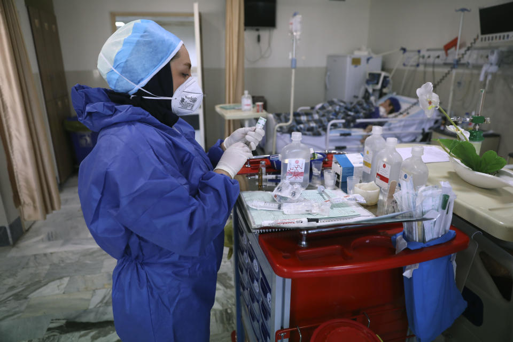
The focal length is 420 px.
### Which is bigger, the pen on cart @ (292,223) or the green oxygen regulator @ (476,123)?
The green oxygen regulator.

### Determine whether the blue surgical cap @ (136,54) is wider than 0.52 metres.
No.

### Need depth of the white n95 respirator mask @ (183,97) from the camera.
~1.26 metres.

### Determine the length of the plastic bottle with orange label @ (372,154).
~0.18 metres.

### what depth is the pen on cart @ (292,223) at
~1.06 metres.

